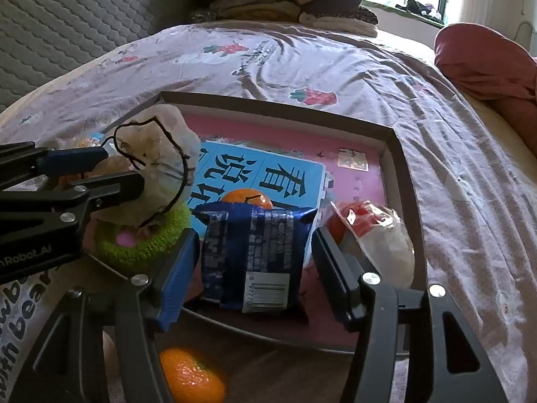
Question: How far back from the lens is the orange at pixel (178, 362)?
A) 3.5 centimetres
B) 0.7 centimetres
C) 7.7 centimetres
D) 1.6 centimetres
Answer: C) 7.7 centimetres

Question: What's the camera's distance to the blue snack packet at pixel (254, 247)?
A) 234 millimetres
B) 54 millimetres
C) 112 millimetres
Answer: C) 112 millimetres

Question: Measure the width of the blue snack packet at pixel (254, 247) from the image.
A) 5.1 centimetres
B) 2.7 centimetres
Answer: A) 5.1 centimetres

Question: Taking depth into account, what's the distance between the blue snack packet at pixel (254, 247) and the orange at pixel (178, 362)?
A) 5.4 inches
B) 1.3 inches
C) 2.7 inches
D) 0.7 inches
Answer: C) 2.7 inches

